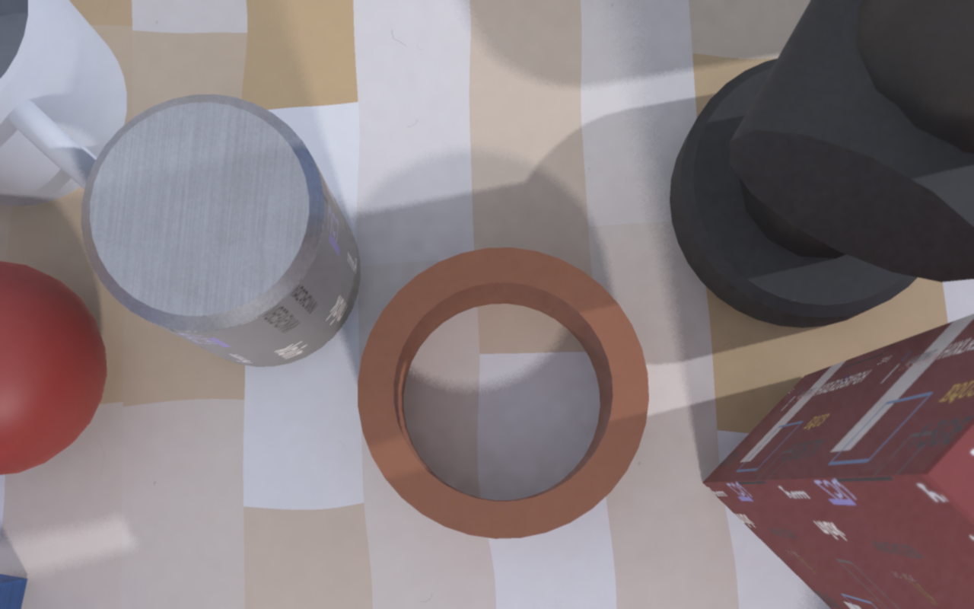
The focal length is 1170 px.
- Tell me the distance from the viewpoint to pixel [924, 7]. Answer in a sentence.
- It's about 26.1 centimetres away.
- depth from camera for the can at pixel [221, 231]
Tell me briefly.
- Depth: 35.1 centimetres.
- What is the true 3D distance from the can at pixel [221, 231] to the mug at pixel [56, 89]? Tell me briefly.
- Around 10.1 centimetres.
